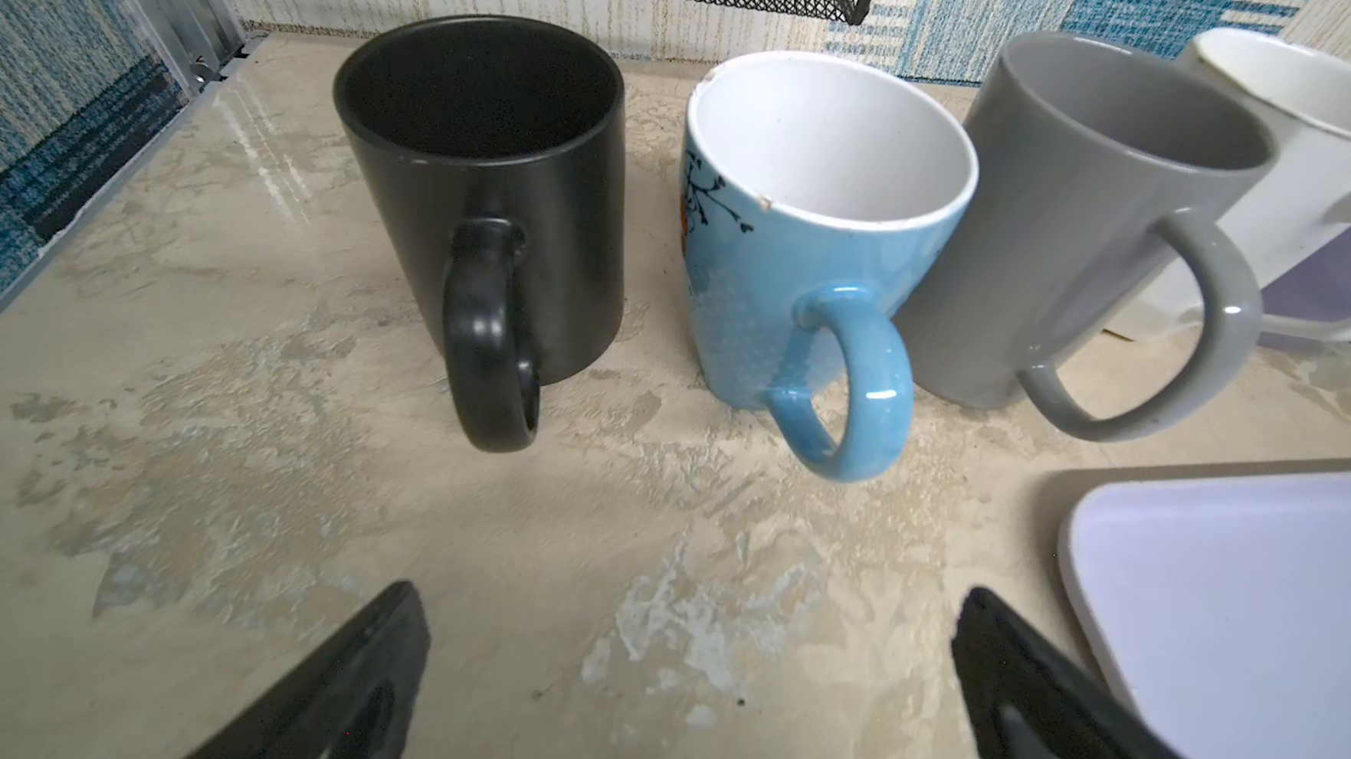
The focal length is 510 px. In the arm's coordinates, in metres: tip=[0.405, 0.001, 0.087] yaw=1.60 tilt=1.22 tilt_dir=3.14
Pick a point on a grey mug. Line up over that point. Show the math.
Grey mug: at (1121, 153)
Going straight down, the gripper lands at: (676, 696)
Error right in the picture ≈ 0.106 m
Error up in the picture ≈ 0.094 m
Picture right, in the arm's axes = (cos(yaw), sin(yaw)) = (cos(1.60), sin(1.60)) = (-0.029, 1.000)
Picture up, in the arm's axes = (-sin(yaw), cos(yaw)) = (-1.000, -0.029)
Move = error right * picture right + error up * picture up = 0.106 * (-0.029, 1.000) + 0.094 * (-1.000, -0.029) = (-0.097, 0.103) m
New position = tip + move = (0.405, 0.001) + (-0.097, 0.103) = (0.308, 0.104) m
Distance to move = sqrt((-0.097)^2 + 0.103^2) = 0.141 m
Lined up to begin with (within 0.02 m)? 0.141 >= 0.02, so no
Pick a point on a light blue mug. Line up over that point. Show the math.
Light blue mug: at (830, 162)
Going straight down, the gripper lands at: (676, 696)
Error right in the picture ≈ 0.044 m
Error up in the picture ≈ 0.137 m
Picture right, in the arm's axes = (cos(yaw), sin(yaw)) = (cos(1.60), sin(1.60)) = (-0.029, 1.000)
Picture up, in the arm's axes = (-sin(yaw), cos(yaw)) = (-1.000, -0.029)
Move = error right * picture right + error up * picture up = 0.044 * (-0.029, 1.000) + 0.137 * (-1.000, -0.029) = (-0.138, 0.040) m
New position = tip + move = (0.405, 0.001) + (-0.138, 0.040) = (0.267, 0.041) m
Distance to move = sqrt((-0.138)^2 + 0.040^2) = 0.144 m
Lined up to begin with (within 0.02 m)? 0.144 >= 0.02, so no
